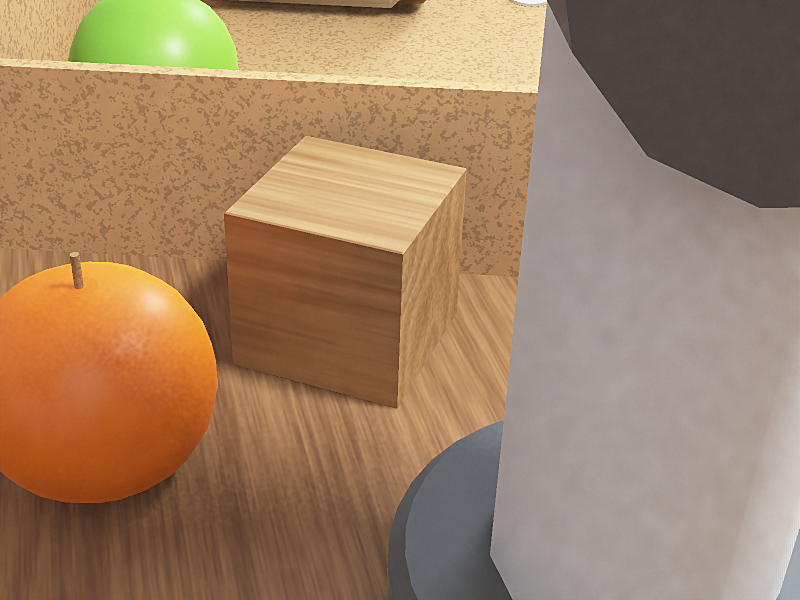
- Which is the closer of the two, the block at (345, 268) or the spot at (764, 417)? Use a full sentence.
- Between the block at (345, 268) and the spot at (764, 417), the one that comes first in depth is the spot at (764, 417).
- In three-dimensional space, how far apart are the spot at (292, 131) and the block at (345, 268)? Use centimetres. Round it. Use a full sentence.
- The block at (345, 268) lies at a distance from the spot at (292, 131) of about 8 cm.
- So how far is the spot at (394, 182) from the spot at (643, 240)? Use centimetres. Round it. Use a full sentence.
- The estimated distance from the spot at (643, 240) to the spot at (394, 182) is 19 cm.
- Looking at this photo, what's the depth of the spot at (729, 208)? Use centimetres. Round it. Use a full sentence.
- The camera sees the spot at (729, 208) at a depth of 19 cm.
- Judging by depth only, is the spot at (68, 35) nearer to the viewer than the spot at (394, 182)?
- no
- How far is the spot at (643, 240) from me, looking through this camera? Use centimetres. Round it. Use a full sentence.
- Relative to the camera, the spot at (643, 240) sits at a depth of 20 cm.
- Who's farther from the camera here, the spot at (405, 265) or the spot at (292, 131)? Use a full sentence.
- Of the two, the spot at (405, 265) and the spot at (292, 131), the farther is the spot at (292, 131).
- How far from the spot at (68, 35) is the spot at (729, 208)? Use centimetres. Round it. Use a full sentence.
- distance from the spot at (729, 208) to the spot at (68, 35) is roughly 46 cm
